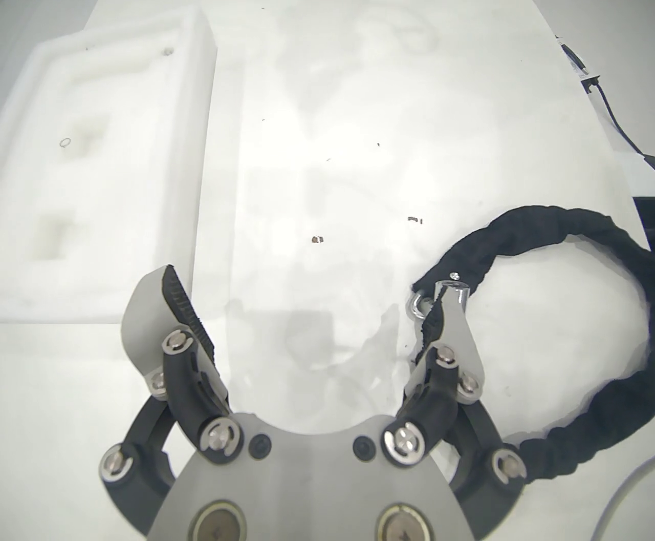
> Estimate how far from the lens the spot at pixel 127,406 is. Use centimetres. A rough figure will do.
Roughly 17cm.
> What depth does the camera see the spot at pixel 253,101 at (centimetres)? A rough figure will do.
Roughly 24cm.
> Depth estimate for the spot at pixel 389,216, please. Use centimetres. A rough figure will do.
Roughly 20cm.
> How far back from the lens is the spot at pixel 52,339 (centimetres)? A rough figure will do.
Roughly 19cm.
> Looking at this photo, what's the depth of the spot at pixel 527,213 (centimetres)? A rough figure will do.
Roughly 18cm.
> What's the camera depth reading for the spot at pixel 332,332 (centimetres)? A rough figure will do.
Roughly 18cm.
> Estimate depth: the spot at pixel 554,418. Use centimetres. A rough figure will do.
Roughly 15cm.
